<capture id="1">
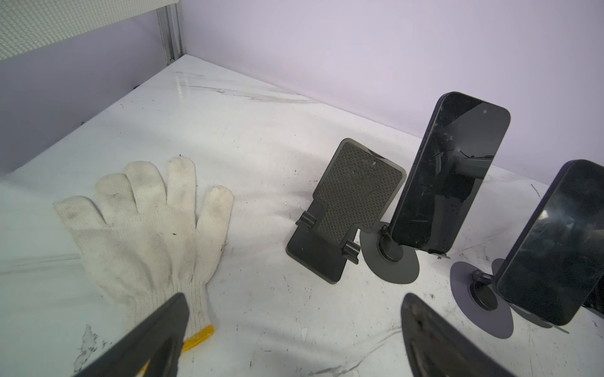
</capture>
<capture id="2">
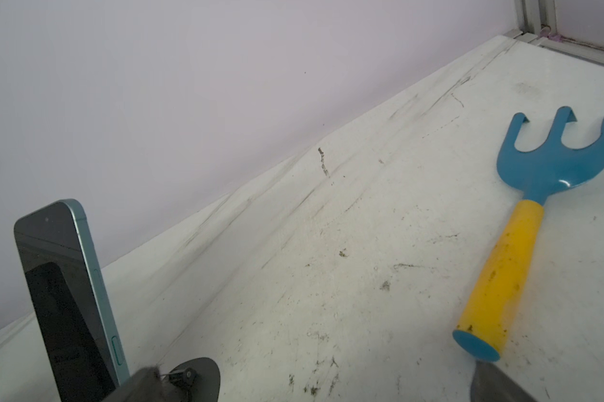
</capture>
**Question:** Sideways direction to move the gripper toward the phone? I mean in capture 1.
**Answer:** Right

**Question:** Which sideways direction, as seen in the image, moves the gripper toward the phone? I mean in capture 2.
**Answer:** Left

